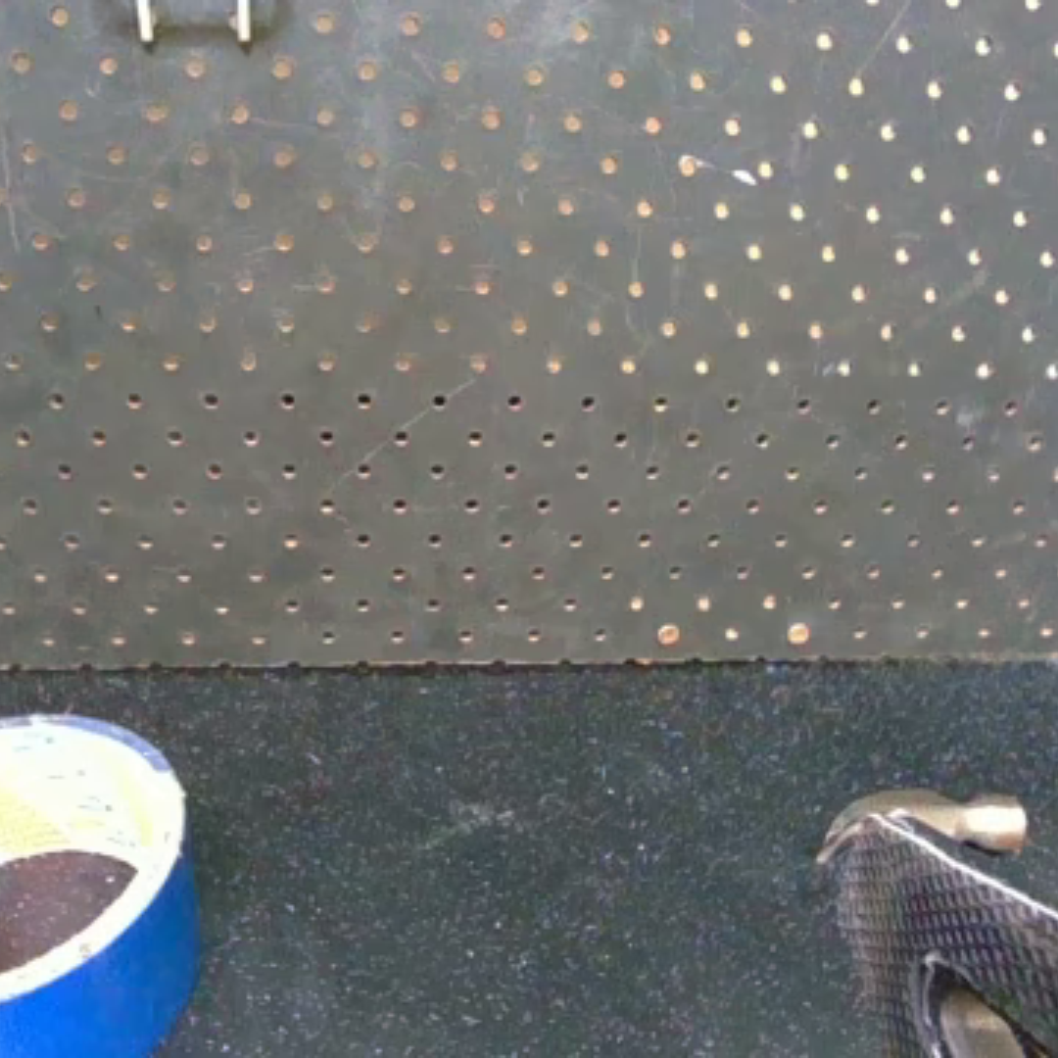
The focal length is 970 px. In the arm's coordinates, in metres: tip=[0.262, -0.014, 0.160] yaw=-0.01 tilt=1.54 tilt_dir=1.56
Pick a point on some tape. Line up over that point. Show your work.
Tape: pixel (13, 853)
Going straight down, the gripper lands: below the picture
Offset right in the picture ≈ -0.113 m
Offset up in the picture ≈ 0.125 m
Picture right, in the arm's axes = (cos(yaw), sin(yaw)) = (cos(-0.01), sin(-0.01)) = (1.000, -0.010)
Picture up, in the arm's axes = (-sin(yaw), cos(yaw)) = (0.010, 1.000)
Move = offset right × picture right + offset up × picture up = -0.113 × (1.000, -0.010) + 0.125 × (0.010, 1.000) = (-0.112, 0.126) m
Goal = tip + move = (0.262, -0.014) + (-0.112, 0.126) = (0.150, 0.112) m
Length of the move = √((-0.112)² + 0.126²) = 0.169 m
Lined up to begin with (within 0.02 m)? 0.169 ≥ 0.02, so no
